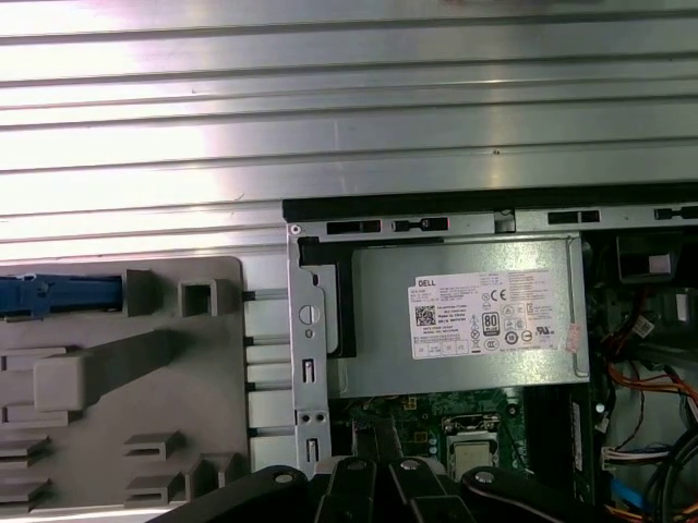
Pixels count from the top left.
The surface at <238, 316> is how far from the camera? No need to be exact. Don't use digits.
thirty-seven centimetres

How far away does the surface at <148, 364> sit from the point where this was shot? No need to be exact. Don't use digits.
thirty-three centimetres

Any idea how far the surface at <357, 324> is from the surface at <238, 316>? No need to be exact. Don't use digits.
eighteen centimetres

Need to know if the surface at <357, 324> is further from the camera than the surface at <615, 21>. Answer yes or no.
no

